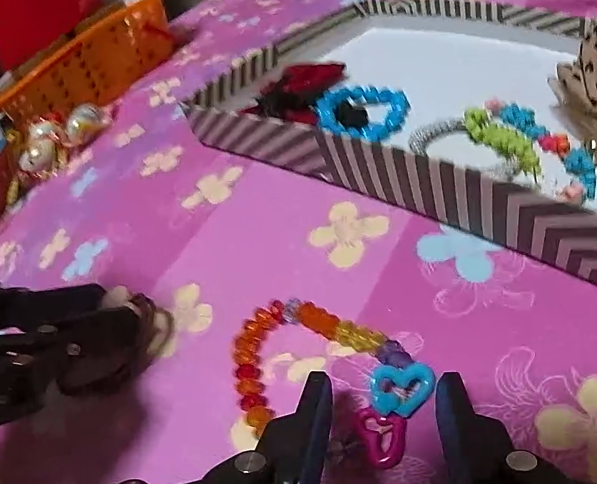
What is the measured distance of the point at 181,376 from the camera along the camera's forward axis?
163 millimetres

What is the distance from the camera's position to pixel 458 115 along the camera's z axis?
224 mm

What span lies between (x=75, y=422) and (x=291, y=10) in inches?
23.92

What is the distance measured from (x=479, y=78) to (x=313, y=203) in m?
0.16

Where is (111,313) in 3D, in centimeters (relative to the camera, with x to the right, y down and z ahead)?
(-8.2, 2.8, 16.1)

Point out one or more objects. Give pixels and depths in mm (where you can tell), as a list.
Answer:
- pink heart charm (382, 436): 117 mm
- beaded bracelet (301, 342)
- blue heart charm (402, 389): 127 mm

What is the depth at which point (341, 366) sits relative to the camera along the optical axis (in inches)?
5.57

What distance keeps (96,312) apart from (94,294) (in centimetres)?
4.2

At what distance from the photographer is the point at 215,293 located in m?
0.19

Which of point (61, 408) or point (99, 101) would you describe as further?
point (99, 101)

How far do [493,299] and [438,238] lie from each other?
39mm

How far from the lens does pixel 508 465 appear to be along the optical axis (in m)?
0.06

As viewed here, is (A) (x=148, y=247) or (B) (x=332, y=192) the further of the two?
(A) (x=148, y=247)

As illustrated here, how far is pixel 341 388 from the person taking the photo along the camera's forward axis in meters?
0.14

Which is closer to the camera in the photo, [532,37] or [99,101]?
[532,37]

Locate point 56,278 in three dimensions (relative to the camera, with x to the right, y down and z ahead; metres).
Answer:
(-0.180, 0.021, 0.259)

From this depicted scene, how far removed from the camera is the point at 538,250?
0.14 m

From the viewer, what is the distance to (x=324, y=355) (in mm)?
147
